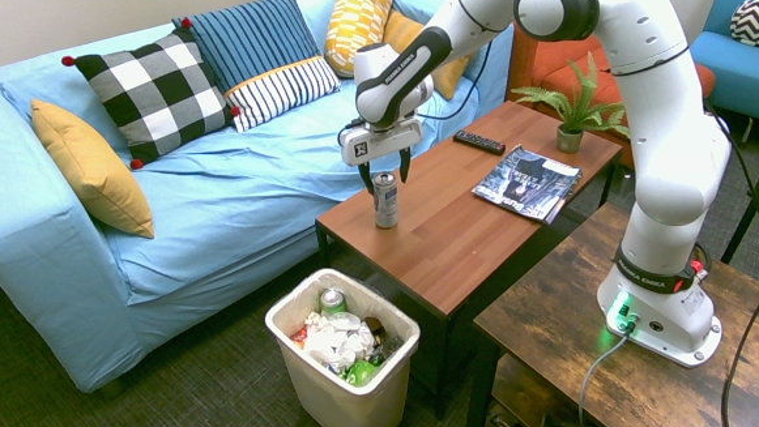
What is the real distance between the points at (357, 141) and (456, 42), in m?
0.36
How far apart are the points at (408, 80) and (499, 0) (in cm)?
21.3
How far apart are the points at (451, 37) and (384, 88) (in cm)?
16.2
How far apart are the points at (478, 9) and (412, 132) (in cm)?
42.4
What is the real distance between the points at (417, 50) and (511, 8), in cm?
17.4
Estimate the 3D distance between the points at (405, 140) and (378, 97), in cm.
25.3
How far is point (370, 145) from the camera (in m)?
1.16
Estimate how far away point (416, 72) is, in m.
0.92
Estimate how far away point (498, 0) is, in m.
0.82
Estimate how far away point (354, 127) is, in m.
1.14
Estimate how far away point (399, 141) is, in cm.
119.8
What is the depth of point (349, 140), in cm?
112.7
